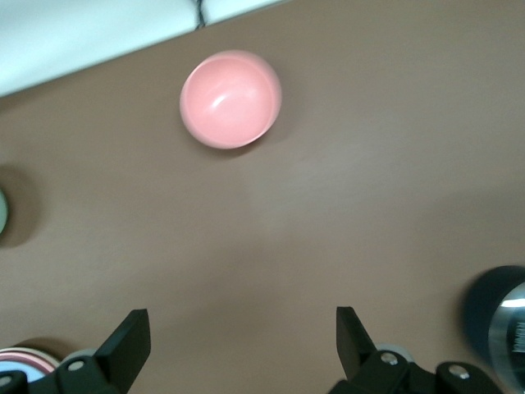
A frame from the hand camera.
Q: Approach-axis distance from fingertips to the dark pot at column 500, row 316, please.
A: 21.9cm
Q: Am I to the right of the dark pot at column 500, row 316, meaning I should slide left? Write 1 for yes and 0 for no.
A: 0
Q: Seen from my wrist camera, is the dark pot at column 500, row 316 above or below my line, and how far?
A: Down: 11.6cm
